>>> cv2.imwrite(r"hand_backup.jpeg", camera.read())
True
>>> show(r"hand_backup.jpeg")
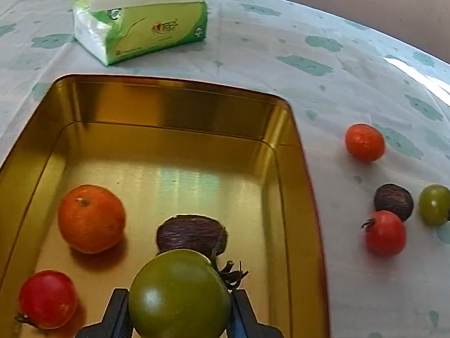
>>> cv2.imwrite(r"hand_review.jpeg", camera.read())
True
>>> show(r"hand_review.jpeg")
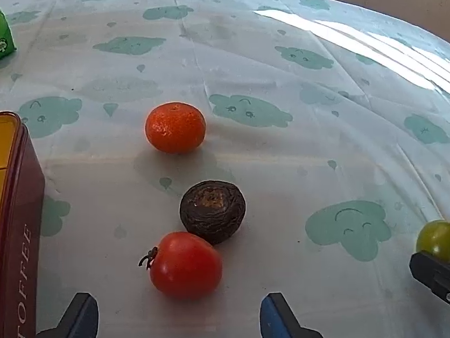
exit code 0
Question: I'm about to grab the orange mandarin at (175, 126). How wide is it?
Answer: About 0.04 metres, judging by the image.

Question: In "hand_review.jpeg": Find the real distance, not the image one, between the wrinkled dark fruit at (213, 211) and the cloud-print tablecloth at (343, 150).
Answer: 0.14 metres

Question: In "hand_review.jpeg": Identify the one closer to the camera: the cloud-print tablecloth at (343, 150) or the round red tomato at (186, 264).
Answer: The closer one is the round red tomato.

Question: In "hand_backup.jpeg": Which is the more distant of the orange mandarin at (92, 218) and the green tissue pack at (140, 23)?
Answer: The green tissue pack is the more distant one.

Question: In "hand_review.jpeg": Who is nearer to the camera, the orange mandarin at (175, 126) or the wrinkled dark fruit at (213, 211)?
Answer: The wrinkled dark fruit.

